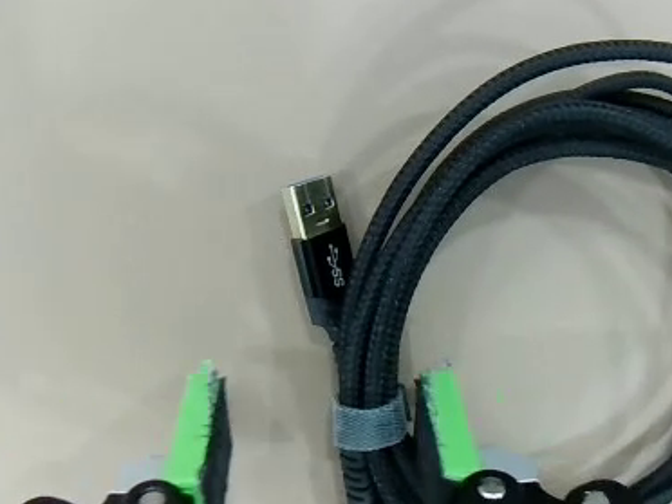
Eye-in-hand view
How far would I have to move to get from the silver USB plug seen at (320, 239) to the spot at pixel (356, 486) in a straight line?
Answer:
around 0.061 m
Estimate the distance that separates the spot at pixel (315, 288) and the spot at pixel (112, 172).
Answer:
around 0.055 m
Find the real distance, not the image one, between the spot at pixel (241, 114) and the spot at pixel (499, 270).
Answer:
around 0.073 m
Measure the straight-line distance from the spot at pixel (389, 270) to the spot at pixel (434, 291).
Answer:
around 0.023 m
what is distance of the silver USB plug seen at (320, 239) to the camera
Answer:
around 0.147 m
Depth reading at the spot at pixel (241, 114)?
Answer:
around 0.149 m
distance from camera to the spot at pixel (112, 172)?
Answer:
around 0.149 m
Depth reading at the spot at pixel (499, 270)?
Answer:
around 0.161 m
